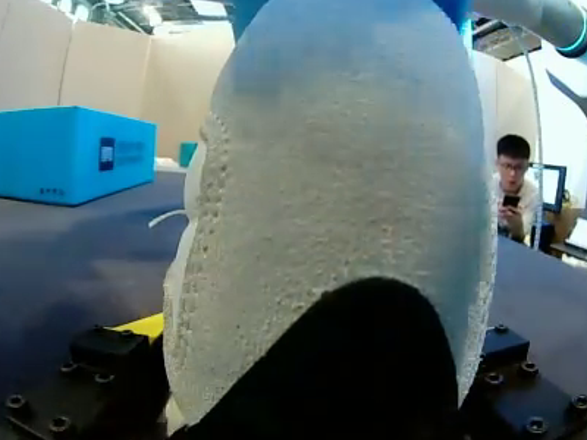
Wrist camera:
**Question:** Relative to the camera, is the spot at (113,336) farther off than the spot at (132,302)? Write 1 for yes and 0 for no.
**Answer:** 0

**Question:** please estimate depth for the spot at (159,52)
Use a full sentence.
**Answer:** The camera is separated from the spot at (159,52) by 7.7 feet.

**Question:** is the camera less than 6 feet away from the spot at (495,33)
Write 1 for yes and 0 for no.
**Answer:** 0

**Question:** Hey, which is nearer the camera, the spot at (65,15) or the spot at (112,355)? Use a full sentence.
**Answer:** In this photo, of the spot at (65,15) and the spot at (112,355), the one closer to the camera is the spot at (112,355).

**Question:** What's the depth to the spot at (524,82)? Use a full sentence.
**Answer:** The picture puts the spot at (524,82) at a depth of 6.8 feet.

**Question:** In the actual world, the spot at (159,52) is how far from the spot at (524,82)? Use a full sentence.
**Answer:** Going straight from the spot at (159,52) to the spot at (524,82) covers 11.2 feet.

